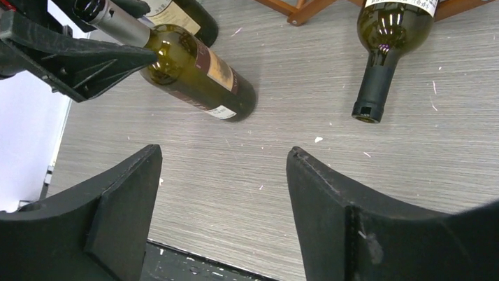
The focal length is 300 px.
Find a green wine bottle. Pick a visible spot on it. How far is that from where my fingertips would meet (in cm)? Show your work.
Where the fingertips would meet: pixel (221, 153), depth ~ 14.9 cm
Green wine bottle: pixel (395, 23), depth ~ 30.4 cm
Forward = object depth - fingertip depth = 30.4 - 14.9 = 15.5 cm
Right of the fingertips ~ 17.3 cm
Down from the fingertips ~ -11.2 cm
Total distance = sqrt(forward**2 + right**2 + down**2) = sqrt(15.5**2 + 17.3**2 + (-11.2)**2) = 25.8 cm
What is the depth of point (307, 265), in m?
0.112
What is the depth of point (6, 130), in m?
0.674
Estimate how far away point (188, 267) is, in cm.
46.2
